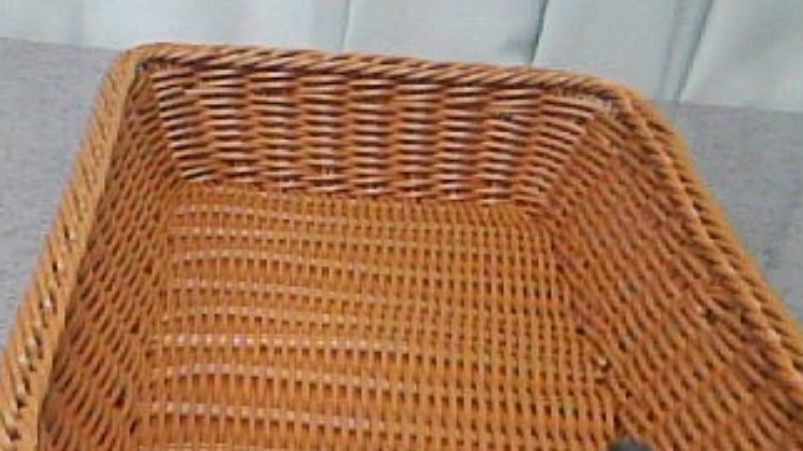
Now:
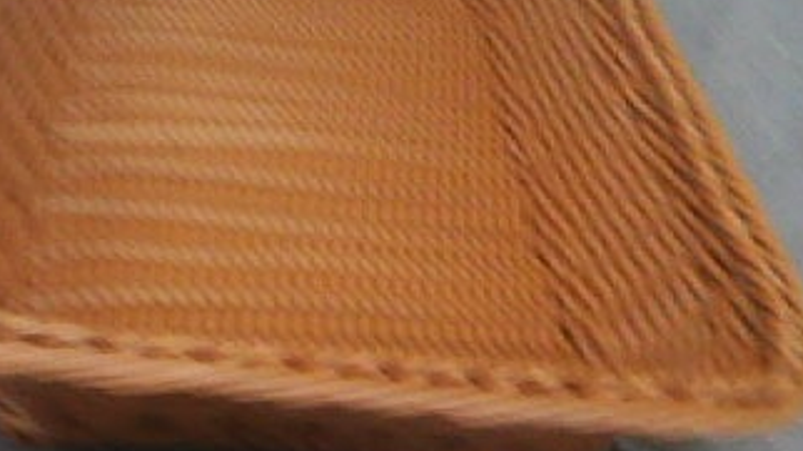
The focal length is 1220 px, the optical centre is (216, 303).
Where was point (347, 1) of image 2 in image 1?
[423, 217]
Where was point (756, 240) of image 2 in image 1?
out of view
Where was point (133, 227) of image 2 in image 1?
[230, 428]
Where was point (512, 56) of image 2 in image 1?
[587, 266]
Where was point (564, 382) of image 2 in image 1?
out of view
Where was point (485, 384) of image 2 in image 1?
out of view
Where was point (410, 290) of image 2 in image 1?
out of view
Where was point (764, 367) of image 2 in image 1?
out of view
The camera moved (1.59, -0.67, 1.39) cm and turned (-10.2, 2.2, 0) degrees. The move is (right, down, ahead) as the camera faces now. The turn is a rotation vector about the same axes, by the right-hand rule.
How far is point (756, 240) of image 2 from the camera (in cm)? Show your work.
Match in image 1: out of view, so can't triangulate
Estimated depth ≈ 33.7 cm
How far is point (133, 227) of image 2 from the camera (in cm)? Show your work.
Match in image 1: (230, 428)
Lens distortion: small
With the camera's turn undone = (230, 428) rotated by (10.2, -2.2, 0) degrees = (183, 210)
Parallax in x = 183 − 133 = 50 px
Pixels from centre = 183 − 216 = -33 px
Depth = (focal length × move right − pixels from centre × move ahead) ÷ parallax = (1220 × 1.59 − (-33) × 1.39) ÷ 50 = (1939.8 − (-45.87)) ÷ 50 = 1985.67 ÷ 50 = 39.7 cm
